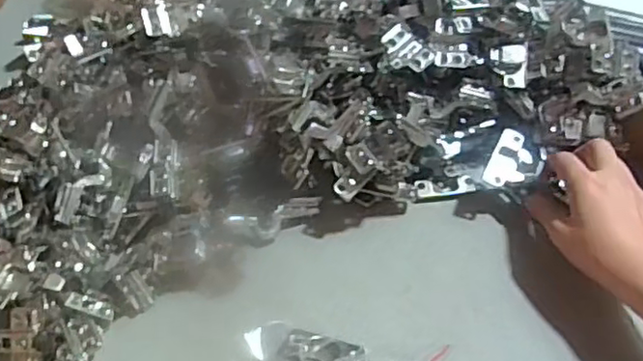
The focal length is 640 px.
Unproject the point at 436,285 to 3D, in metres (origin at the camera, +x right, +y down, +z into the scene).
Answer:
(0.097, 0.088, 0.539)

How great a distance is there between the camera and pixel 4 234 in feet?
1.80

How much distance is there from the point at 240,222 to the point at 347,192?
9.8 cm

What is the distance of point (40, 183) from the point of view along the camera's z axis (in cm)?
59.2

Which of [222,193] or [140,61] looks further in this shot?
[140,61]

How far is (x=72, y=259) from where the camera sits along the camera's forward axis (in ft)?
1.74

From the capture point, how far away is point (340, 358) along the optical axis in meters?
0.47

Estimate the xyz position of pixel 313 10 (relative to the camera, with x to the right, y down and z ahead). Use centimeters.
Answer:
(-0.7, -15.1, 57.2)

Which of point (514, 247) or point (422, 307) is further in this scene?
point (514, 247)

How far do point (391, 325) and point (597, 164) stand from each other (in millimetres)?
214

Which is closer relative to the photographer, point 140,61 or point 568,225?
point 568,225

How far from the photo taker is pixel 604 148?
537 millimetres

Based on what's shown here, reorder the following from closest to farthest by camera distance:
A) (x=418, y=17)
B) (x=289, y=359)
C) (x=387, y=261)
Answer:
(x=289, y=359) < (x=387, y=261) < (x=418, y=17)

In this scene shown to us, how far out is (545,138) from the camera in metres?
0.61

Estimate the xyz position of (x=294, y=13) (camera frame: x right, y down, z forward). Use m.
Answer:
(-0.023, -0.148, 0.568)

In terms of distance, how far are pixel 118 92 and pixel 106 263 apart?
0.17 metres

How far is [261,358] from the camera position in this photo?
48.2cm

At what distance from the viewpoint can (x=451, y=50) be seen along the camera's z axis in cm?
60.0

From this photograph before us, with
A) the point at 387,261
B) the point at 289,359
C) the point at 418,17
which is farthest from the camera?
the point at 418,17

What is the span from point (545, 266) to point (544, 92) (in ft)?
0.56

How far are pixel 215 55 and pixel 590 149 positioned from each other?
0.35m

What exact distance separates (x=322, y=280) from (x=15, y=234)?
0.26 metres

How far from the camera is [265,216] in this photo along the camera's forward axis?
58.2cm
